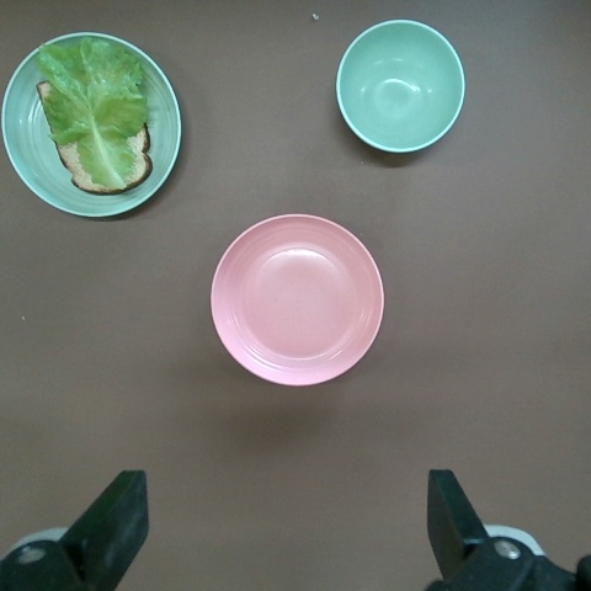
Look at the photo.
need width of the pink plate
19.9 cm
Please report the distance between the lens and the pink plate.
57.3 cm
